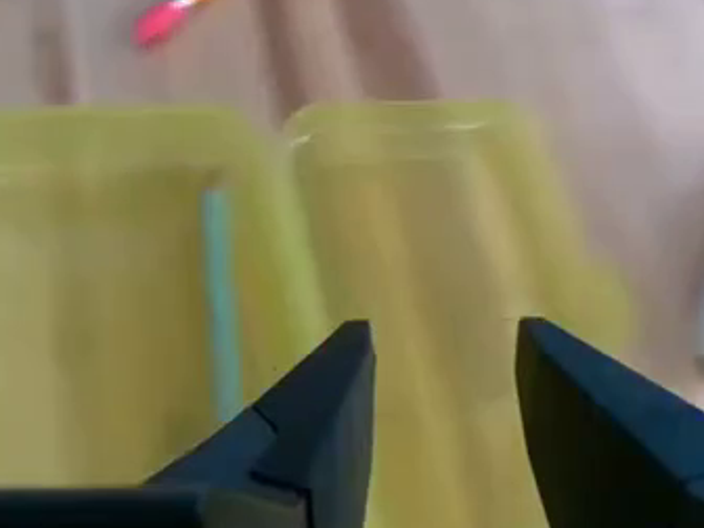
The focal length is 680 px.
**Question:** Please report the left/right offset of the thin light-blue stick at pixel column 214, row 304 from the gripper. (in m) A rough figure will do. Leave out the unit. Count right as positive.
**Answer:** -0.08

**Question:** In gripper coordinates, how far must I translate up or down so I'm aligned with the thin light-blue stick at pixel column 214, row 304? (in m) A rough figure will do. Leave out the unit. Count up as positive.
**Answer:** -0.07

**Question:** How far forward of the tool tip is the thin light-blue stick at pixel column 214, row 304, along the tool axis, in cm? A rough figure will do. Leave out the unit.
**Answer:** 15

